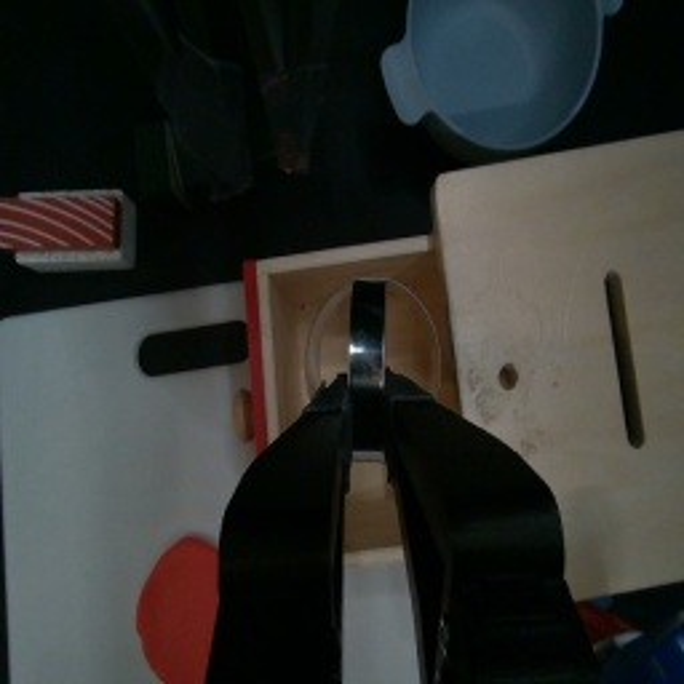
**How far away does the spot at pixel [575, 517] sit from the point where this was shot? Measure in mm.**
181 millimetres from the camera.

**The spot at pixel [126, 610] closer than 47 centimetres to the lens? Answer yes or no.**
Yes

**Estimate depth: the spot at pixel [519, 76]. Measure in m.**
Depth: 0.297 metres.

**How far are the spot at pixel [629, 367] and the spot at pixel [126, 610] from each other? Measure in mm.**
Roughly 304 millimetres.

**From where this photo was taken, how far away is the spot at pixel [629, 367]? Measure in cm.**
19.0 centimetres.

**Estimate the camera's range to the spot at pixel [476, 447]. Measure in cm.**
Estimated at 8.8 centimetres.

